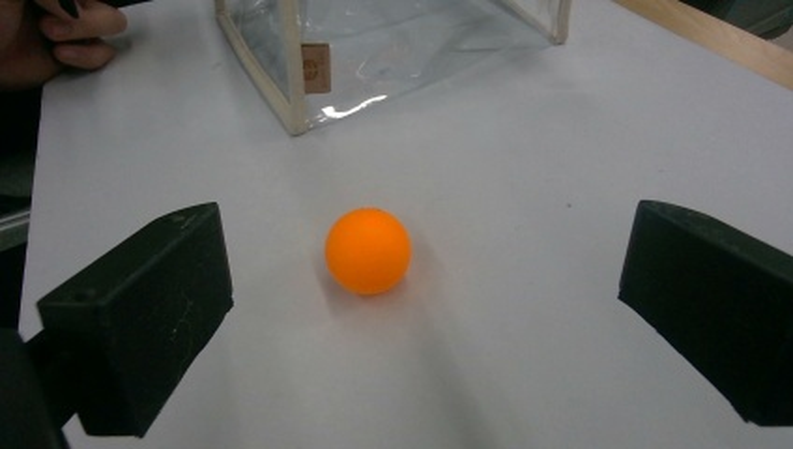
1. Estimate the real-world distance between the small tan label at [315, 70] and the ball at [369, 253].
13.7 cm
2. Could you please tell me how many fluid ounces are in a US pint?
16 US fluid ounces
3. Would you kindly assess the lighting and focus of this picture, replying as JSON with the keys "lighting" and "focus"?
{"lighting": "soft and somewhat dim, with a bright glare on the clear plastic", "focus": "slightly soft overall, but the main objects are easy to make out"}
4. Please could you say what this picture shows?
It shows a smooth orange ball on a light-coloured table, seen between the two black jaws of a gripper.
5. Is the ball at [369, 253] more than 7 cm in width? Return a boolean.
false
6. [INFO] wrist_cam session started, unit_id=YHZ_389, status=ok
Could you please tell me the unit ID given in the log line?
The unit ID is YHZ_389.
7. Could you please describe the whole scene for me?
A plain orange ball rests on a pale tabletop between two dark gripper jaws. Behind it is a clear plastic item with cream edging and a small tan tag, and part of a person's hand shows at the top left.
